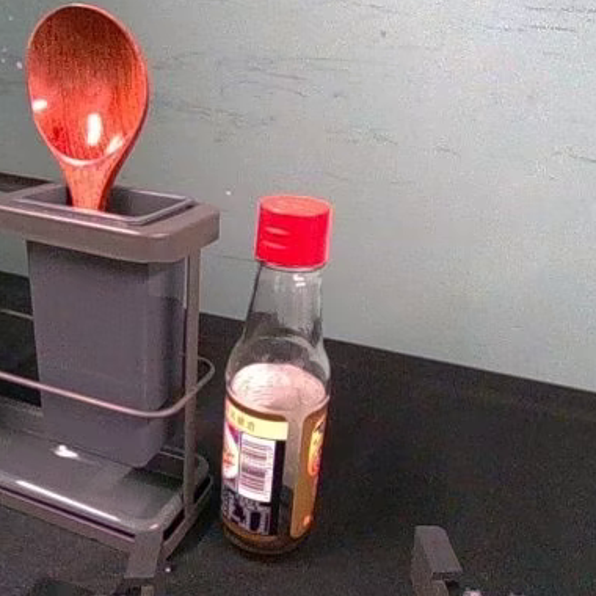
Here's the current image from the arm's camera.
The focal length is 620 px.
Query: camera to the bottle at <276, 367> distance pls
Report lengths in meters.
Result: 0.266 meters
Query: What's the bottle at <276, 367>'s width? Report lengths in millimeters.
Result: 45 millimeters
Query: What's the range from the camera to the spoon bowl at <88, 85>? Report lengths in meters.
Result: 0.282 meters
